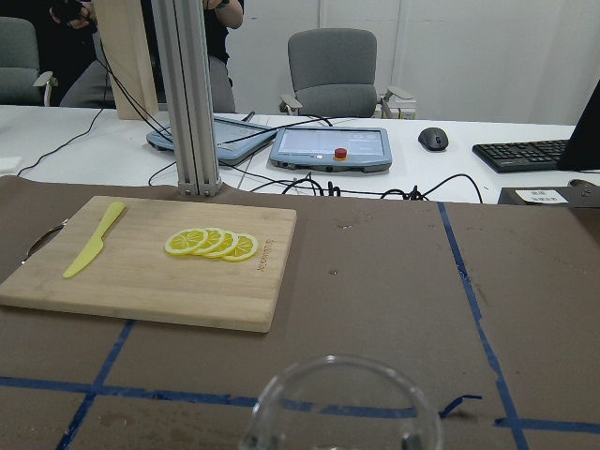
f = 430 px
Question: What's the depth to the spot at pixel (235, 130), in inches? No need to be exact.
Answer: 46 in from the camera.

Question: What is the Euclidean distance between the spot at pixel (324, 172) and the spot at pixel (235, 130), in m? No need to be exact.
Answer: It's about 0.31 m.

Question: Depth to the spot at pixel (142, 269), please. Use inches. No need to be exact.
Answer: Around 21 in.

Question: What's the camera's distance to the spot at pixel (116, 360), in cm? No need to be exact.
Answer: It's about 45 cm away.

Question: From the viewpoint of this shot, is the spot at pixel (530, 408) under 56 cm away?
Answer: Yes

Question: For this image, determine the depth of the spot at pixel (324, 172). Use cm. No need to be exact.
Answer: The spot at pixel (324, 172) sits about 103 cm away.

